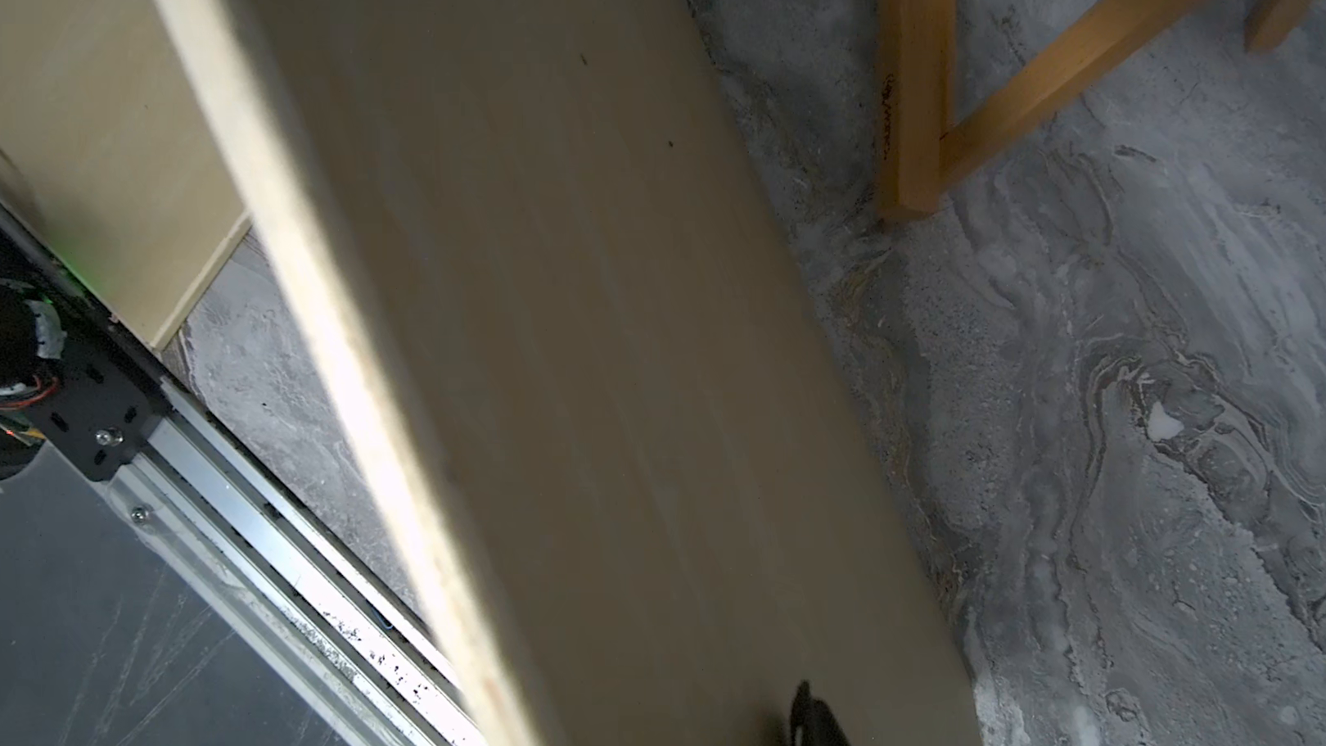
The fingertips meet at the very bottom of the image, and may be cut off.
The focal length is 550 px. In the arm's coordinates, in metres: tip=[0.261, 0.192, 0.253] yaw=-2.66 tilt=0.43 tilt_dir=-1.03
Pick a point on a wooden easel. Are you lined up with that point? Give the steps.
Wooden easel: pixel (931, 151)
Spot straight below the gripper: (727, 740)
Offset right in the image ≈ 0.100 m
Offset up in the image ≈ 0.178 m
Image right, in the arm's axes = (cos(yaw), sin(yaw)) = (cos(-2.66), sin(-2.66)) = (-0.886, -0.463)
Image up, in the arm's axes = (-sin(yaw), cos(yaw)) = (0.463, -0.886)
Move = offset right * image right + offset up * image up = 0.100 * (-0.886, -0.463) + 0.178 * (0.463, -0.886) = (-0.006, -0.204) m
Goal = tip + move = (0.261, 0.192) + (-0.006, -0.204) = (0.255, -0.012) m
Distance to move = sqrt((-0.006)^2 + (-0.204)^2) = 0.204 m
Lined up (within 0.02 m)? 0.204 >= 0.02, so no
